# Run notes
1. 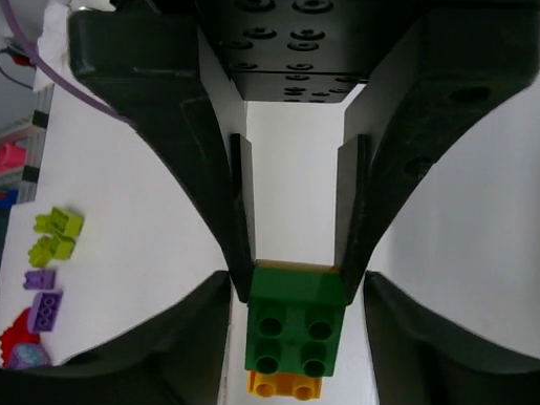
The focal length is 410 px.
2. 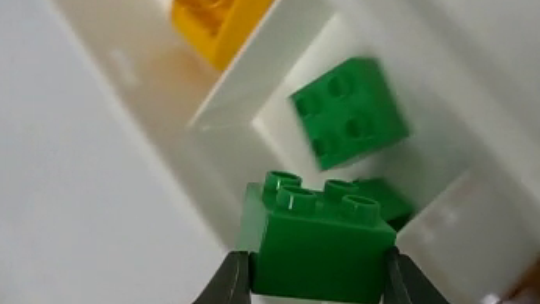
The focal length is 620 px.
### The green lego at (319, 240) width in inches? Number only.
1.5

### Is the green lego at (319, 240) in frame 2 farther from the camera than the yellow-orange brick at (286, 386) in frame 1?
no

